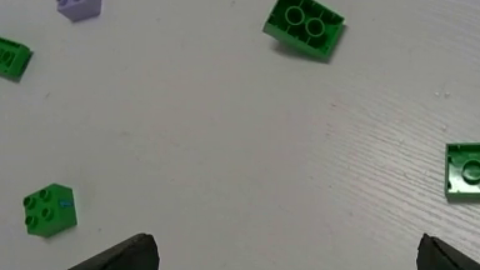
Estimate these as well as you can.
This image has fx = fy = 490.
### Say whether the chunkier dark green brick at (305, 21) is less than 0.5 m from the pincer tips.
yes

